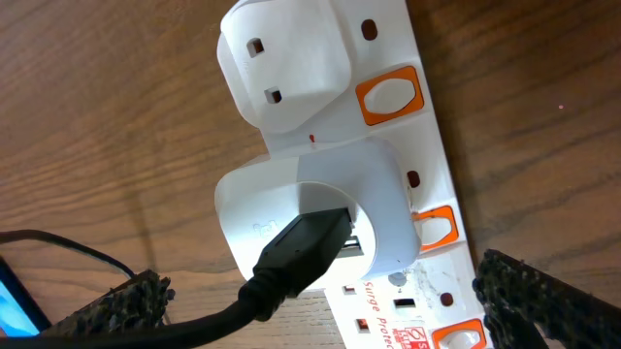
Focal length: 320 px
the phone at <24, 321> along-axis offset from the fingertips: 14 centimetres.
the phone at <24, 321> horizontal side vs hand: Left.
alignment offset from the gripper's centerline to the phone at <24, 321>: Left: 27 centimetres; down: 18 centimetres.
